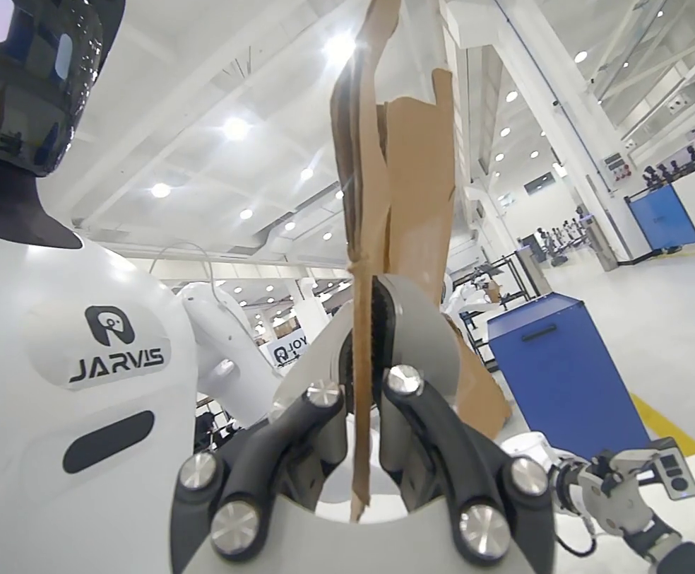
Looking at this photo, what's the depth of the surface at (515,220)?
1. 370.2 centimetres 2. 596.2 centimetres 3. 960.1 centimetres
2

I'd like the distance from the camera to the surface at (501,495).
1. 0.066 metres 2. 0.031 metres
1

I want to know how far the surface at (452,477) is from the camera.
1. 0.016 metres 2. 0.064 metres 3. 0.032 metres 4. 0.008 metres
2

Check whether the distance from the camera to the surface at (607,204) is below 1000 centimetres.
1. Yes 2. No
1

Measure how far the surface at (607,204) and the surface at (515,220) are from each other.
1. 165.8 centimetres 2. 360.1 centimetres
1

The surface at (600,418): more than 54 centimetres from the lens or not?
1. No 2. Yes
2

